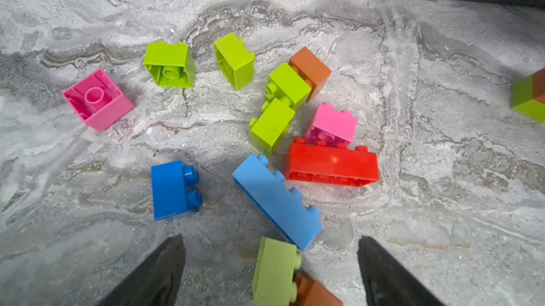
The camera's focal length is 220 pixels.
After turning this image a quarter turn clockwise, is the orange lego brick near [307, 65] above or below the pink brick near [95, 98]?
Below.

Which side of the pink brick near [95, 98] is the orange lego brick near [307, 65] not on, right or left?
Left.

